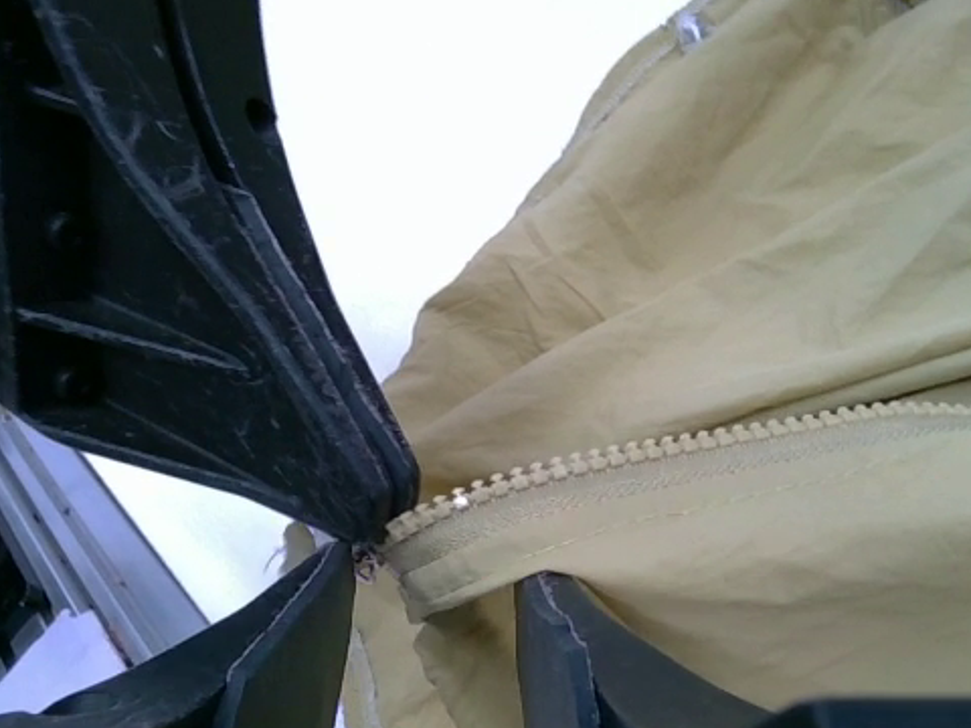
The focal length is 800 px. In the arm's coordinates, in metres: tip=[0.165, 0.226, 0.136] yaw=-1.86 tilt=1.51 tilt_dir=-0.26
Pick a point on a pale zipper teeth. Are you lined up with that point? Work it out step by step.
Pale zipper teeth: at (435, 514)
Where the gripper would land if it went straight down: (432, 563)
Gap right in the image ≈ 0.006 m
Gap up in the image ≈ 0.005 m
Image right, in the arm's axes = (cos(yaw), sin(yaw)) = (cos(-1.86), sin(-1.86)) = (-0.285, -0.958)
Image up, in the arm's axes = (-sin(yaw), cos(yaw)) = (0.958, -0.285)
Move = gap right × image right + gap up × image up = 0.006 × (-0.285, -0.958) + 0.005 × (0.958, -0.285) = (0.003, -0.007) m
Goal = tip + move = (0.165, 0.226) + (0.003, -0.007) = (0.168, 0.219) m
Length of the move = √(0.003² + (-0.007)²) = 0.008 m
Lined up (within 0.02 m)? 0.008 < 0.02, so yes
